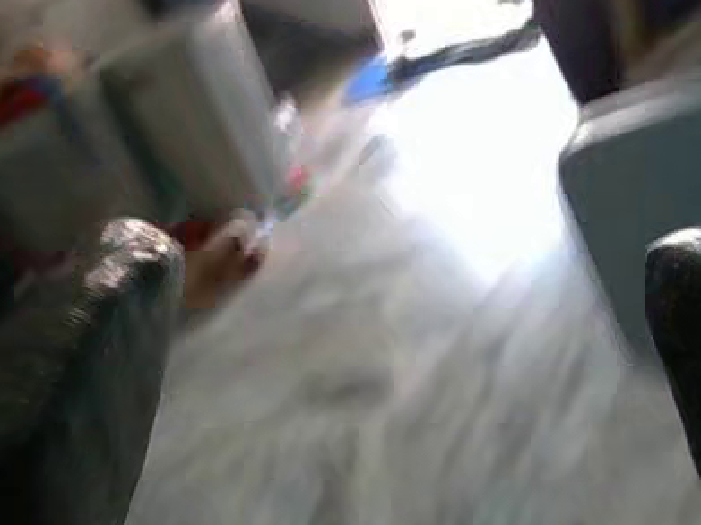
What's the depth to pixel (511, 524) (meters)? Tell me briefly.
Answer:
Around 1.003 m.
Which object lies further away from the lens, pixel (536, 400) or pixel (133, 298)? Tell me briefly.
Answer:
Pixel (536, 400) lies farther out.
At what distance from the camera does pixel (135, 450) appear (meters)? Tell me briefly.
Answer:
0.087 m.
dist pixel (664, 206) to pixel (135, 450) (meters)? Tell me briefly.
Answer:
I get 0.424 m.
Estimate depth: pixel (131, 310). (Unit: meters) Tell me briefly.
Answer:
0.081 m from the camera.
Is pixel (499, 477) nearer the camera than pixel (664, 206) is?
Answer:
No
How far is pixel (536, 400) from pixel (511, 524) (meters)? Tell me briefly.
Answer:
~0.218 m
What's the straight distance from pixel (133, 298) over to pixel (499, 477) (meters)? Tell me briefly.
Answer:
1.059 m
